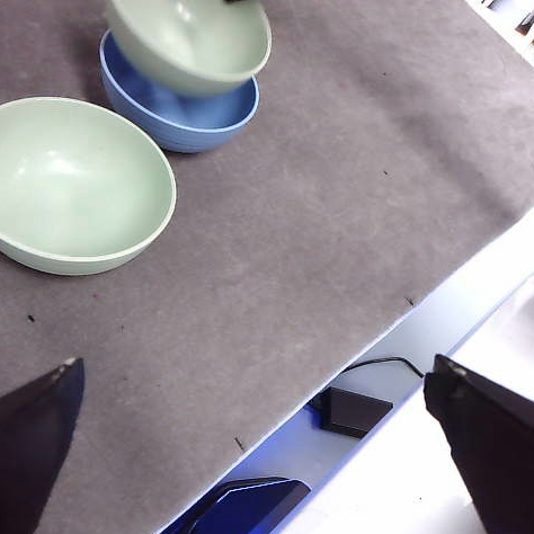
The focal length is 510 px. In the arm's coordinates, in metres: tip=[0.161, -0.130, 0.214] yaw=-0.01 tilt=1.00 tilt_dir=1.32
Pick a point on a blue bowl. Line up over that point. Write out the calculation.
Blue bowl: at (212, 112)
Going straight down, the gripper lands at: (130, 513)
Offset right in the image ≈ 0.027 m
Offset up in the image ≈ 0.349 m
Image right, in the arm's axes = (cos(yaw), sin(yaw)) = (cos(-0.01), sin(-0.01)) = (1.000, -0.010)
Image up, in the arm's axes = (-sin(yaw), cos(yaw)) = (0.010, 1.000)
Move = offset right × image right + offset up × image up = 0.027 × (1.000, -0.010) + 0.349 × (0.010, 1.000) = (0.030, 0.349) m
Goal = tip + move = (0.161, -0.130) + (0.030, 0.349) = (0.191, 0.219) m
Length of the move = √(0.030² + 0.349²) = 0.350 m
Lined up before moving (within 0.02 m)? 0.350 ≥ 0.02, so no
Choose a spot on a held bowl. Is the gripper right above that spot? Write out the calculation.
Held bowl: at (188, 39)
Going straight down, the gripper lands at: (130, 513)
Offset right in the image ≈ -0.008 m (measured parallel to the ground, though from here the point appears right of the landing spot)
Offset up in the image ≈ 0.397 m
Image right, in the arm's axes = (cos(yaw), sin(yaw)) = (cos(-0.01), sin(-0.01)) = (1.000, -0.010)
Image up, in the arm's axes = (-sin(yaw), cos(yaw)) = (0.010, 1.000)
Move = offset right × image right + offset up × image up = -0.008 × (1.000, -0.010) + 0.397 × (0.010, 1.000) = (-0.004, 0.397) m
Goal = tip + move = (0.161, -0.130) + (-0.004, 0.397) = (0.157, 0.267) m
Length of the move = √((-0.004)² + 0.397²) = 0.397 m
Lined up (within 0.02 m)? 0.397 ≥ 0.02, so no
